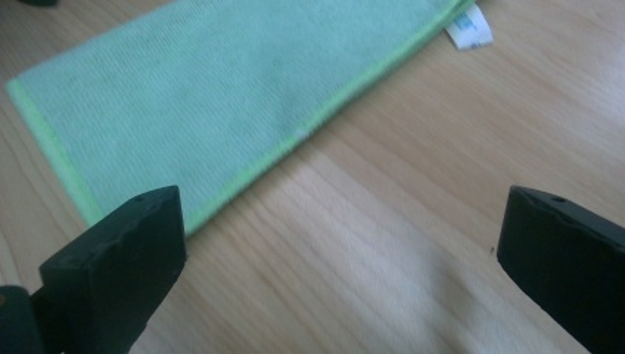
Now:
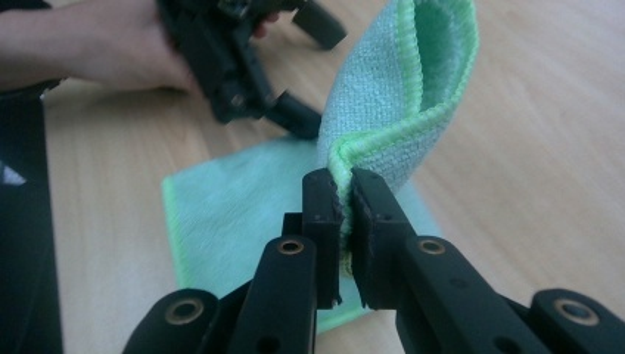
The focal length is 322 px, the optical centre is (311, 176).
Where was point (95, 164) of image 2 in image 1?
out of view
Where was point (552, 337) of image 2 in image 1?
on the gripper
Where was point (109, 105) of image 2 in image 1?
out of view
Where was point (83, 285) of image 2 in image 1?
out of view
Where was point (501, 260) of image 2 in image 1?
[356, 138]
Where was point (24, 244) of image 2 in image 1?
out of view
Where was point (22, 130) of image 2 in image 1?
out of view
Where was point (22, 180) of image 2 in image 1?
out of view
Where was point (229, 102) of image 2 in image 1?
moved
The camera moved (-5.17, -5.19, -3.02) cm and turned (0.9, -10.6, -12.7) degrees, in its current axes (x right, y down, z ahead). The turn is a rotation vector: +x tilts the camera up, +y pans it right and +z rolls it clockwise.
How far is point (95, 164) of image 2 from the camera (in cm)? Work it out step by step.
Match in image 1: out of view, so can't triangulate
Depth: about 23.3 cm
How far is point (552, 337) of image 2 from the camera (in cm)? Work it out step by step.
Match in image 1: it moves with the camera, so can't triangulate
Depth: about 5.2 cm
